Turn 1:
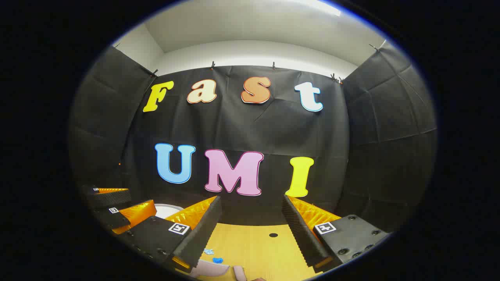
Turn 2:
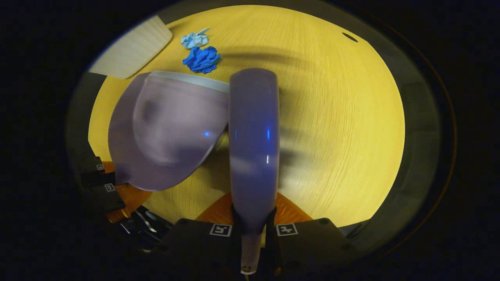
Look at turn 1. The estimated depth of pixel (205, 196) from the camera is 0.765 m.
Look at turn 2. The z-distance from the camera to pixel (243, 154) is 0.082 m.
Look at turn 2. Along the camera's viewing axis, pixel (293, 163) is 0.128 m out.
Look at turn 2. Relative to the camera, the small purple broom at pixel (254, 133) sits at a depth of 0.079 m.
